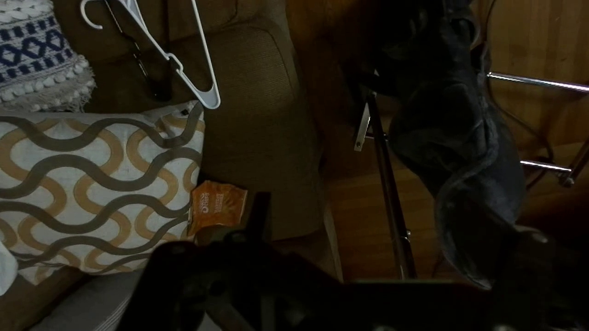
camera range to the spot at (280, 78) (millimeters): 691
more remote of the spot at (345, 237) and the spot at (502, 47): spot at (345, 237)
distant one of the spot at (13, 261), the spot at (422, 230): spot at (422, 230)
